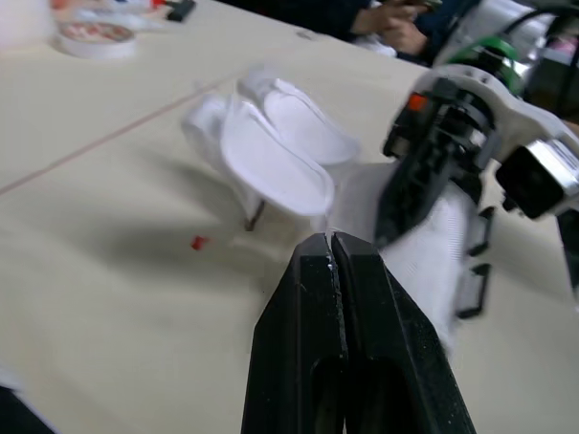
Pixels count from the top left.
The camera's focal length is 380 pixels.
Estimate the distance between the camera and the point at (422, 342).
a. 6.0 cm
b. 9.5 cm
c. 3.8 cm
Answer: a.
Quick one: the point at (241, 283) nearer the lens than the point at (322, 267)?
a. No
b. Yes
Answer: a.
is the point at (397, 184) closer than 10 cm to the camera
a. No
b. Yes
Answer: a.
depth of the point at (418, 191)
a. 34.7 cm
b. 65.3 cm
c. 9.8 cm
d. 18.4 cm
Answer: d.
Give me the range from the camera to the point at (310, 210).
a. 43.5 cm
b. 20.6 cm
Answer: b.
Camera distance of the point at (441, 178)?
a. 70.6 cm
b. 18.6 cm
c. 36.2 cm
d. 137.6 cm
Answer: b.
